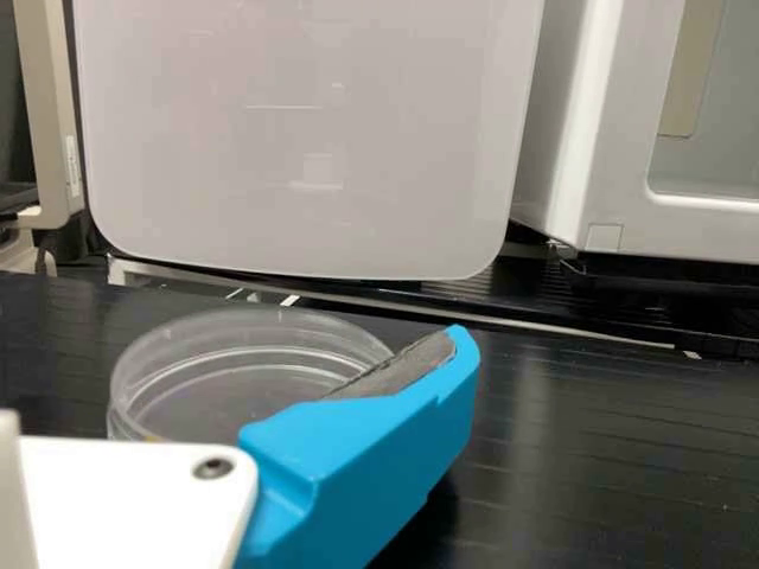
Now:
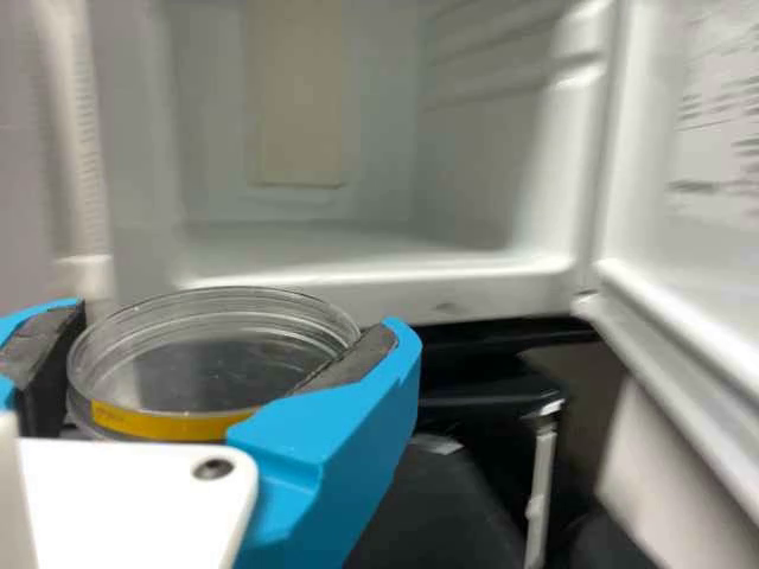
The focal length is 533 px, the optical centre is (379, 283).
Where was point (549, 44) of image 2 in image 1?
out of view
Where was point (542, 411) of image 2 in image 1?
out of view
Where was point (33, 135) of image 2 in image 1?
[561, 0]
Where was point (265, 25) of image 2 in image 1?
out of view
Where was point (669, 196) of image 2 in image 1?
out of view
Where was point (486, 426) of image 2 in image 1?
out of view
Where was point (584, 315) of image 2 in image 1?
out of view
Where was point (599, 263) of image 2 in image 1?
out of view
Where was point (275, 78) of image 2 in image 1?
out of view
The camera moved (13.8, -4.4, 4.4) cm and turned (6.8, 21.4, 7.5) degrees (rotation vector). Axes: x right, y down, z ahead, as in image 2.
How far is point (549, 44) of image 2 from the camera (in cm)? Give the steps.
In image 1: out of view, so can't triangulate
Depth ≈ 37.6 cm
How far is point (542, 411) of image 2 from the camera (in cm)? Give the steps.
In image 1: out of view, so can't triangulate
Depth ≈ 33.6 cm
